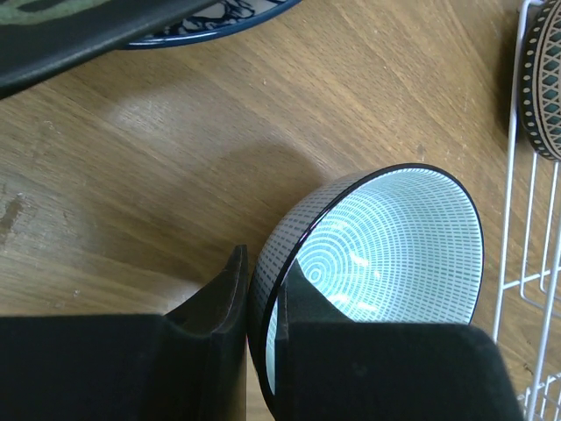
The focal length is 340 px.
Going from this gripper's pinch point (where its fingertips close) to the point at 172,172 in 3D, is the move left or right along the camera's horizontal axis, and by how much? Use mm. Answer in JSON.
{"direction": "left", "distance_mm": 41}

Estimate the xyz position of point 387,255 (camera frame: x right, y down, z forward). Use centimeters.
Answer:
(5.3, 2.1, 17.4)

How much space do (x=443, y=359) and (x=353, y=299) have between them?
0.492 feet

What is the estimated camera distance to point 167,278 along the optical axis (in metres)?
0.15

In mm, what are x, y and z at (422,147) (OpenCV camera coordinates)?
(87, -42, 214)

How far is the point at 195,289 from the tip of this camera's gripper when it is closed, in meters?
0.04

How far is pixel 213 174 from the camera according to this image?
0.16 meters

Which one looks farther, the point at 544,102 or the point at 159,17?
the point at 544,102

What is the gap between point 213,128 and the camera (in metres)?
0.15

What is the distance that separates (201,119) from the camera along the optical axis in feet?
0.49

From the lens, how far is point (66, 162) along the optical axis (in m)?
0.13

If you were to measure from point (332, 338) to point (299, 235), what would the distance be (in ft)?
0.23

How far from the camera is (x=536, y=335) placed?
32.6cm

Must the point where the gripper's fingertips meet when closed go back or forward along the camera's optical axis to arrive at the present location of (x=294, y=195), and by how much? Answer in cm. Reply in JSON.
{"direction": "forward", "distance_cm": 2.8}

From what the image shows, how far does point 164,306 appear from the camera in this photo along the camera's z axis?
155mm

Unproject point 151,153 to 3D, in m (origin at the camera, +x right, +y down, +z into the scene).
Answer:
(-0.055, -0.026, 0.142)

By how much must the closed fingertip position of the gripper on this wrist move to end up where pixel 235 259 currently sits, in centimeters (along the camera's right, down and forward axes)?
(-1.2, -0.2, -1.8)

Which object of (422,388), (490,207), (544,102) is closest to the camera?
(422,388)

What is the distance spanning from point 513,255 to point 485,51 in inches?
6.50

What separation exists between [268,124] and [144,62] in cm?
5.9

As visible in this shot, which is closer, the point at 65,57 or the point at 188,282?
the point at 65,57

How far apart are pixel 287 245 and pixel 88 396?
79mm

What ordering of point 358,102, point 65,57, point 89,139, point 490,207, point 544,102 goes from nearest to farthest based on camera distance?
point 65,57, point 89,139, point 358,102, point 544,102, point 490,207

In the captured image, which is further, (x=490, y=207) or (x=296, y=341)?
(x=490, y=207)

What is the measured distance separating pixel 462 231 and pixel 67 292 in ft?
0.55

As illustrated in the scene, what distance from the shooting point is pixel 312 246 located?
0.532ft

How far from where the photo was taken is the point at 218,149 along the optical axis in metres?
0.15
